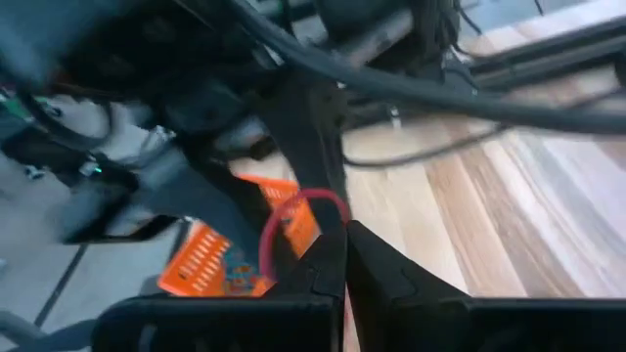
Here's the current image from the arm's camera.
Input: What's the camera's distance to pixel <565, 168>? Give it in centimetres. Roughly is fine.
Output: 33 cm
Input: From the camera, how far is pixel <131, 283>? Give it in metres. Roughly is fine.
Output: 1.55 m
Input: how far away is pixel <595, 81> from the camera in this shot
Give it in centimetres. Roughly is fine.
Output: 39 cm
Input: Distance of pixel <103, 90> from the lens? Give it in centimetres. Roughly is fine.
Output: 11 cm
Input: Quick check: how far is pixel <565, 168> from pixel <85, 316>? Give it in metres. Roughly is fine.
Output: 1.91 m
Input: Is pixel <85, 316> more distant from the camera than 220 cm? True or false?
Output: False
